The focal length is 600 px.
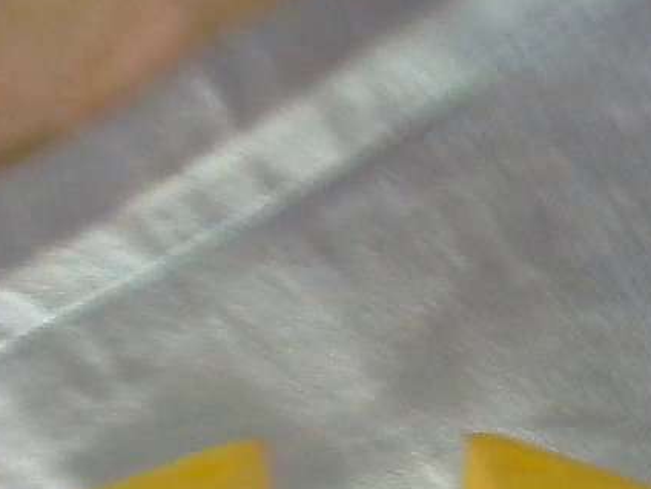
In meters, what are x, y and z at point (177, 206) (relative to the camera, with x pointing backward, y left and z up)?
(-0.148, 0.036, 0.009)

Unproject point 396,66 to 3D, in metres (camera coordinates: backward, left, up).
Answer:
(-0.123, -0.015, 0.037)

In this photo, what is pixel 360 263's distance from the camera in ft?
0.44

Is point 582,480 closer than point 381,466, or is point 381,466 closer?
point 582,480

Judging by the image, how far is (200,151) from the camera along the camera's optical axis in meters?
0.14

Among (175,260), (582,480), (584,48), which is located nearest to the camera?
(582,480)

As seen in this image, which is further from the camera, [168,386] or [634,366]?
[168,386]

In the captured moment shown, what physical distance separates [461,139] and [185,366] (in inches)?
3.52

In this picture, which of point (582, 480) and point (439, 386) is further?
point (439, 386)

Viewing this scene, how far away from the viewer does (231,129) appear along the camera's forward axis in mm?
139

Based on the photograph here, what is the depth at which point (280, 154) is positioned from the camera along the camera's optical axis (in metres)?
0.14

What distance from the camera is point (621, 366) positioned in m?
0.12

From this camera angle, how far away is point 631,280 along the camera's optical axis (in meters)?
0.11

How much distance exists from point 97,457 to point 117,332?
39 mm

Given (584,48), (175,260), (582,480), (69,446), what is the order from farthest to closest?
1. (69,446)
2. (175,260)
3. (584,48)
4. (582,480)

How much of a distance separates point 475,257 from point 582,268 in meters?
0.02

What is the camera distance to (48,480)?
0.18m

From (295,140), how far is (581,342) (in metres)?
0.07

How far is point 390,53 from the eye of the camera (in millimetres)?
123

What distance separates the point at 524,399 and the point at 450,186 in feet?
0.16

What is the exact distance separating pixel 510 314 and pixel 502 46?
54mm

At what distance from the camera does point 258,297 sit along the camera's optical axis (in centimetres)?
14.4

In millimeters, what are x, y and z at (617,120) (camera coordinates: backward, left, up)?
(-110, -55, 23)
